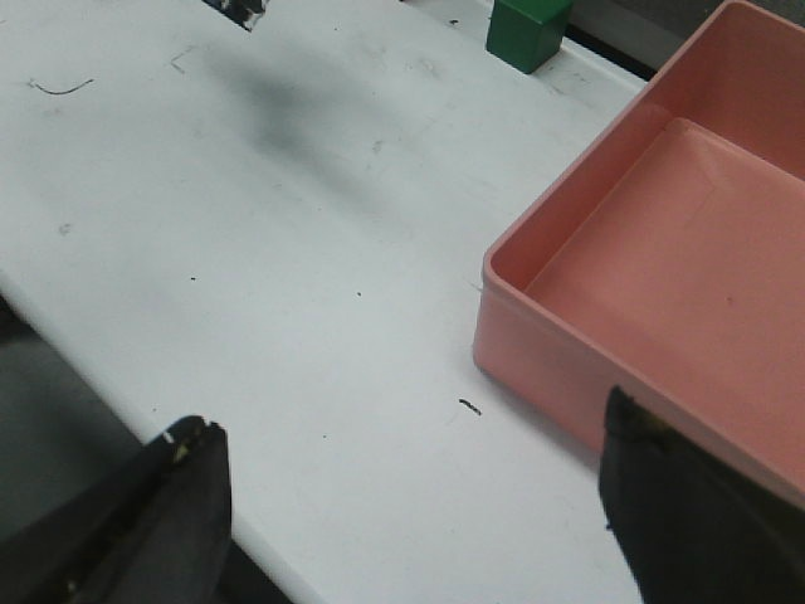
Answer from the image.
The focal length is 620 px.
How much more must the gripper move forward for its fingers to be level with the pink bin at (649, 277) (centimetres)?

about 30.3cm

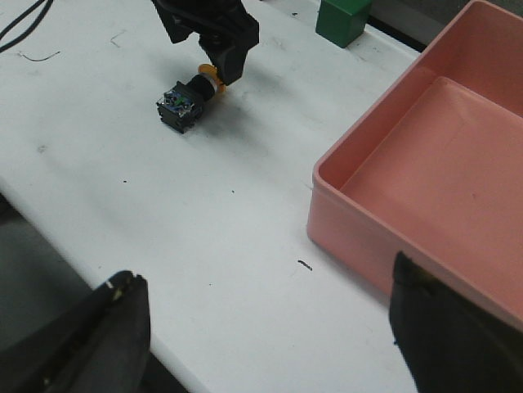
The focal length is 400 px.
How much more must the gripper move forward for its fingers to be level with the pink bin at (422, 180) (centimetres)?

about 29.9cm

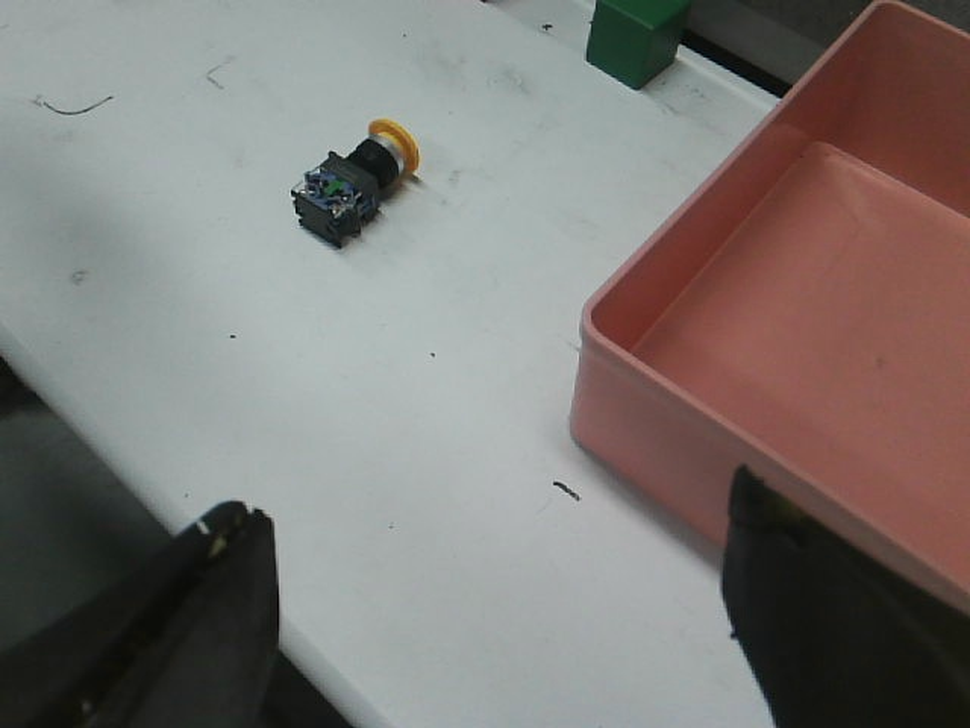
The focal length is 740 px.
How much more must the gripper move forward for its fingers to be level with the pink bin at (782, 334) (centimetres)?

about 30.0cm

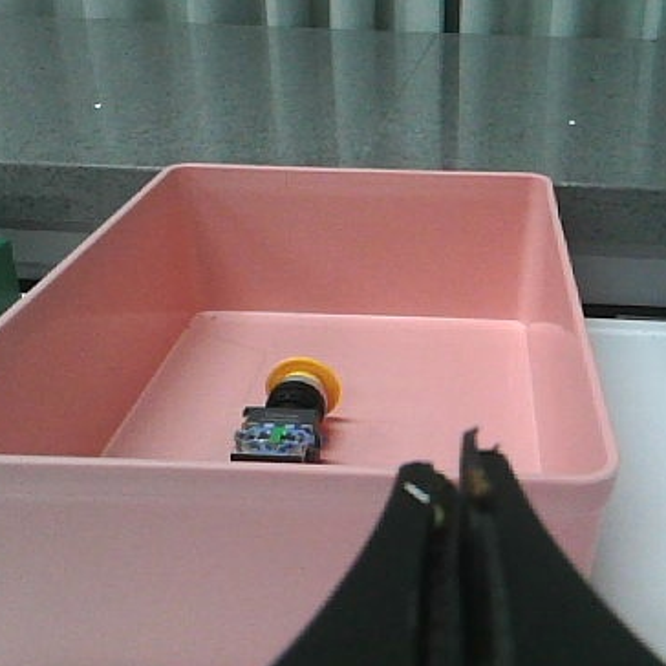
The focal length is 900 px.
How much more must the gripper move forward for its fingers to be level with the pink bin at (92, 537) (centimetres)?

about 14.6cm

